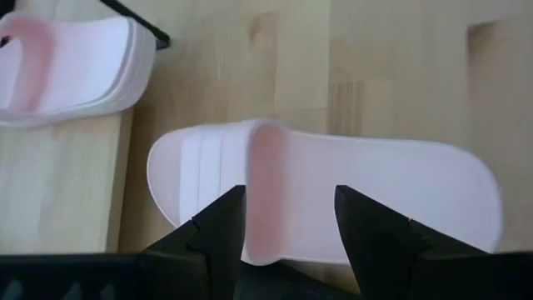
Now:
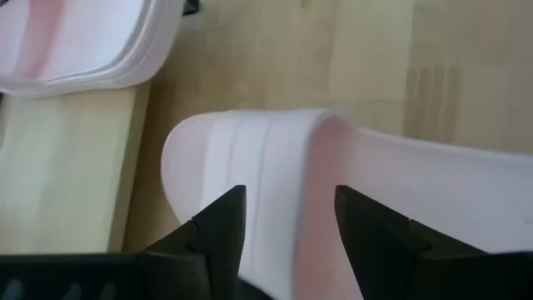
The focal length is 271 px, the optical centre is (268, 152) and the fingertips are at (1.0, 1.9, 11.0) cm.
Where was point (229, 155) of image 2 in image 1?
[197, 160]
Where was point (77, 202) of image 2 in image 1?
[75, 210]
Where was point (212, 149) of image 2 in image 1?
[185, 156]
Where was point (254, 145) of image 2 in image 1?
[213, 150]
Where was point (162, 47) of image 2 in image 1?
[142, 78]
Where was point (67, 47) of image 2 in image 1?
[61, 84]
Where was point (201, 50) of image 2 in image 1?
[173, 77]
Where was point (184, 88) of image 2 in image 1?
[161, 108]
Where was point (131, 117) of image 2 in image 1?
[119, 137]
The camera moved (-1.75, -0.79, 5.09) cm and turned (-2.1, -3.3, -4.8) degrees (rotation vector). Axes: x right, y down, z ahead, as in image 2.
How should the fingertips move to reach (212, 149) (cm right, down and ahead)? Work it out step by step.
Match in image 1: (185, 156)
Lens distortion: small
Without the rotation = (185, 156) rotated by (2.1, 3.3, 4.8) degrees = (202, 140)
Shift in x = 202 - 212 = -10 px
Pixels from centre = 202 - 268 = -66 px
Depth = (focal length * move right - pixels from centre * move ahead) / shift = (271 * (-1.75) - (-66) * 5.09) / (-10) = (-474.25 - (-335.94)) / (-10) = -138.31 / (-10) = 13.8 cm
Right of the camera = (x - centre x) * depth / focal length = (212 - 268) * 13.8 / 271 = -2.9 cm
Down from the camera = (y - centre y) * depth / focal length = (149 - 152) * 13.8 / 271 = -0.2 cm
From the fingertips = (right, down, depth) - fingertips = (-2.9, -0.2, 13.8) - (1.0, 1.9, 11.0) = (-3.9, -2.1, 2.8) cm
Between the fingers? no
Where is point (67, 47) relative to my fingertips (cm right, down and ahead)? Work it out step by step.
Match in image 1: (61, 84)
Lens distortion: small
Without the rotation = (61, 84) rotated by (2.1, 3.3, 4.8) degrees = (89, 60)
Shift in x = 89 - 67 = 22 px
Pixels from centre = 89 - 268 = -179 px
Depth = (focal length * move right - pixels from centre * move ahead) / shift = (271 * (-1.75) - (-179) * 5.09) / 22 = (-474.25 - (-911.11)) / 22 = 436.86 / 22 = 19.9 cm
Right of the camera: about -15.0 cm
Down from the camera: about -7.8 cm
From the fingertips = (right, down, depth) - fingertips = (-15.0, -7.8, 19.9) - (1.0, 1.9, 11.0) = (-16.0, -9.7, 8.9) cm
Between the fingers? no
